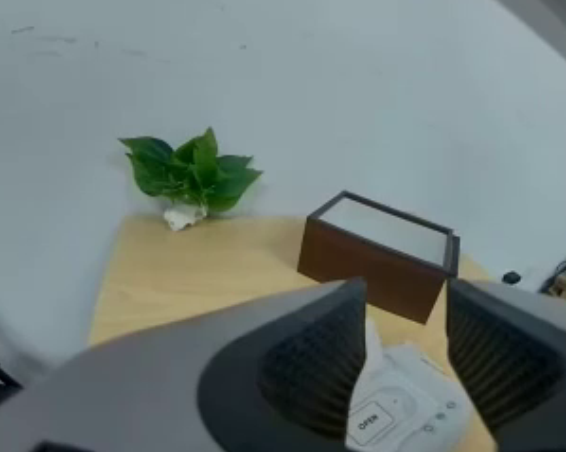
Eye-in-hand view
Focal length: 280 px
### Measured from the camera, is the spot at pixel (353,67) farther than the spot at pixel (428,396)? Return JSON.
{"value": true}

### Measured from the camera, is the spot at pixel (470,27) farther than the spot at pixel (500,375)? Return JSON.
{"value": true}

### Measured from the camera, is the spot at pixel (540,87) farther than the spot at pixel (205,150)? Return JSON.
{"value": true}

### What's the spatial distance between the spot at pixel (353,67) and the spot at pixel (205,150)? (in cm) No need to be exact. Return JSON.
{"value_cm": 29}

